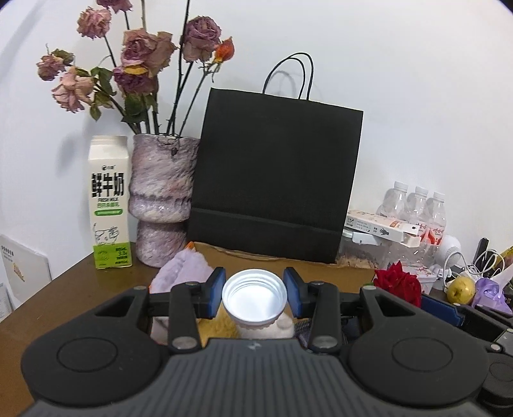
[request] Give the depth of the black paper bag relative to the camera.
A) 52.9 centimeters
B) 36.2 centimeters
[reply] B) 36.2 centimeters
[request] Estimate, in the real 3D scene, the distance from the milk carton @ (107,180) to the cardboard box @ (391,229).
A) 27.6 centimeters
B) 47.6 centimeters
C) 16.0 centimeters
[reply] B) 47.6 centimeters
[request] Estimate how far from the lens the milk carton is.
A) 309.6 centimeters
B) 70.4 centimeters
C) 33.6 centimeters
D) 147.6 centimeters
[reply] C) 33.6 centimeters
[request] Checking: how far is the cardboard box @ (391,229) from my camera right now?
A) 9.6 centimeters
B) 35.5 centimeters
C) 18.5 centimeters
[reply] B) 35.5 centimeters
